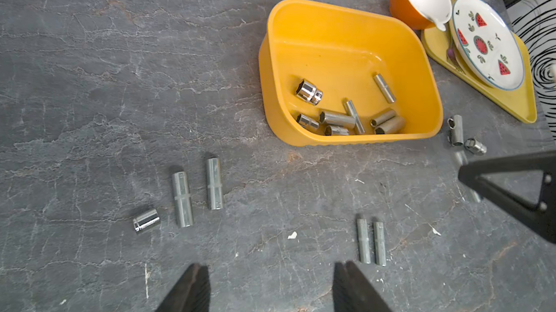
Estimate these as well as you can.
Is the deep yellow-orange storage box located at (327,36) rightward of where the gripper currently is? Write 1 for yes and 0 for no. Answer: 1
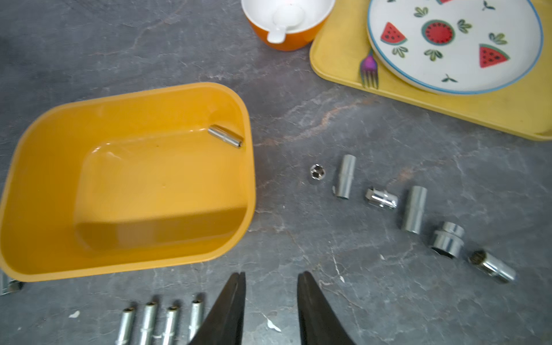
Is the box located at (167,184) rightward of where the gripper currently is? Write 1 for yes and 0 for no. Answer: 0
